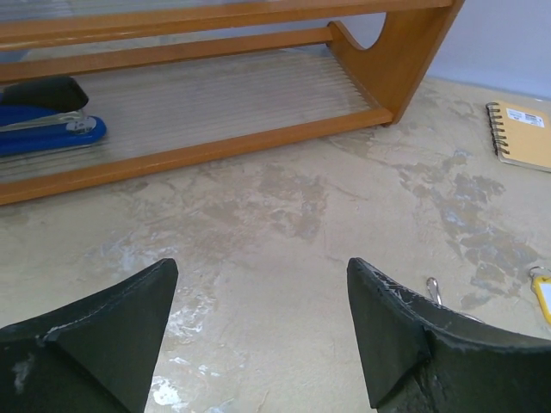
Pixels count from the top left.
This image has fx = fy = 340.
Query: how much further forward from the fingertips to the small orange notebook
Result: 28.1 centimeters
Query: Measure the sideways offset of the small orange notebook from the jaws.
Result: right by 32.2 centimeters
